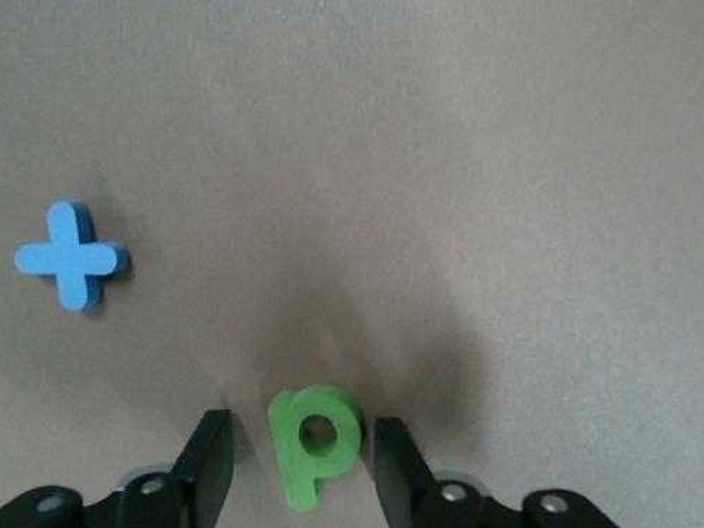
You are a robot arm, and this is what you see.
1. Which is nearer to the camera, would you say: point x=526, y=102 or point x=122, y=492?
point x=122, y=492
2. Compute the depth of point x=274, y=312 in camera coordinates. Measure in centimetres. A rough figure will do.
15
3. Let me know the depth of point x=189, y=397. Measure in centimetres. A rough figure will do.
16
